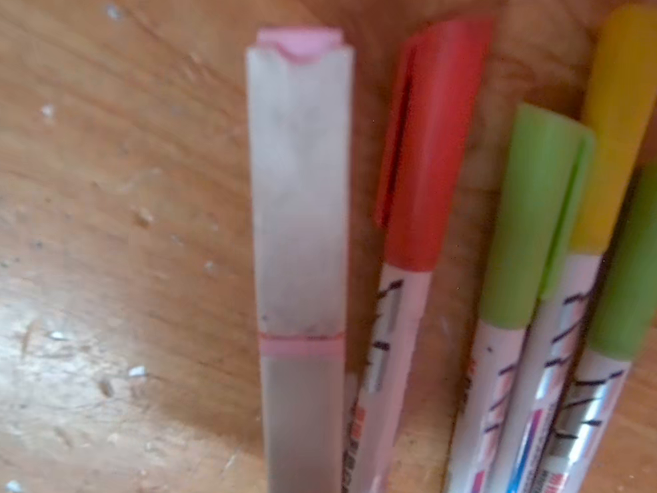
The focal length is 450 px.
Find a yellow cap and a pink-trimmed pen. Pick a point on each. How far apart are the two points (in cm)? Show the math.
Yellow cap: at (625, 121), depth: about 8.5 cm
Pink-trimmed pen: at (300, 441), depth: about 7.6 cm
Difference in the image plane: about 8.2 cm
Depth difference = 8.5 - 7.6 = 0.9 cm
Total distance = sqrt(difference in the image plane^2 + depth difference^2) = sqrt(8.2^2 + 0.9^2) = 8.2 cm
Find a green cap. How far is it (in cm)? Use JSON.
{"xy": [535, 211], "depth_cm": 8.8}
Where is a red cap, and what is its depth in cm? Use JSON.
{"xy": [435, 142], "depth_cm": 8.1}
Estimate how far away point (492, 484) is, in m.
0.11
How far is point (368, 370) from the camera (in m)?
0.10
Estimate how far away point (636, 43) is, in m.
0.08
